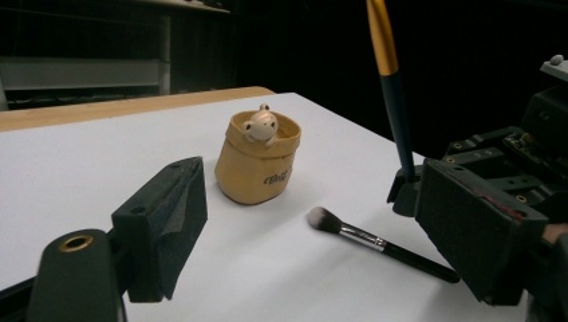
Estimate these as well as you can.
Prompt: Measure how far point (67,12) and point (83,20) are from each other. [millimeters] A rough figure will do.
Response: 63 millimeters.

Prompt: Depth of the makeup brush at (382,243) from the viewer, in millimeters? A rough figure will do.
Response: 284 millimeters.

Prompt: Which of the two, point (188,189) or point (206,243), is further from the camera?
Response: Point (206,243).

